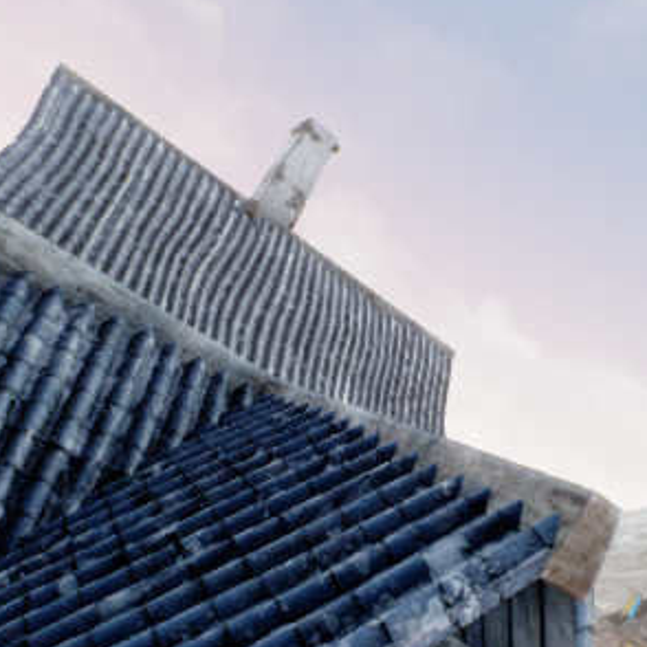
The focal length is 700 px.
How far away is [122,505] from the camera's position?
136 inches

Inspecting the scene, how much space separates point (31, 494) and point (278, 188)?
12.6 m

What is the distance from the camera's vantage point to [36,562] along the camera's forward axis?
3133mm

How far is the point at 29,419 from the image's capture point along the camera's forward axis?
12.5 ft

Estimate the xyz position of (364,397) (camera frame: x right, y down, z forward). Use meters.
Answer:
(0.88, 1.60, 14.53)

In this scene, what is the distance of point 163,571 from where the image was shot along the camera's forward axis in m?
2.64

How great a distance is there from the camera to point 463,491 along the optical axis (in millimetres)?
2607

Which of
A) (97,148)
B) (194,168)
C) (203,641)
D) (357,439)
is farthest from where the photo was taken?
(194,168)

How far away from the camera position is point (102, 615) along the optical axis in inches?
98.5

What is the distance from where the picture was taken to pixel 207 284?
13313mm

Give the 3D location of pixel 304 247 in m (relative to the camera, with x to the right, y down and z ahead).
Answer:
(-0.35, -1.55, 15.73)

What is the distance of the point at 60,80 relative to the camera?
13660mm

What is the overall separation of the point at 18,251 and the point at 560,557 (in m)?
3.52

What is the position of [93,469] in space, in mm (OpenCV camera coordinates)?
(-1238, 817, 3860)

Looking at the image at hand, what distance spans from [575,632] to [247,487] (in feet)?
5.36

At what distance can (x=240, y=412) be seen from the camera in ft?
14.8

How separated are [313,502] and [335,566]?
0.45 m

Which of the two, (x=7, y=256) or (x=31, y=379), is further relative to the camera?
(x=7, y=256)

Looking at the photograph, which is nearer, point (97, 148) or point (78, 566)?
point (78, 566)

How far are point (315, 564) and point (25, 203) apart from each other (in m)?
10.5

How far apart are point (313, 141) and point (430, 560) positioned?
14.6 m

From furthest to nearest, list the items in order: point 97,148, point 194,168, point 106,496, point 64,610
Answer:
point 194,168 → point 97,148 → point 106,496 → point 64,610
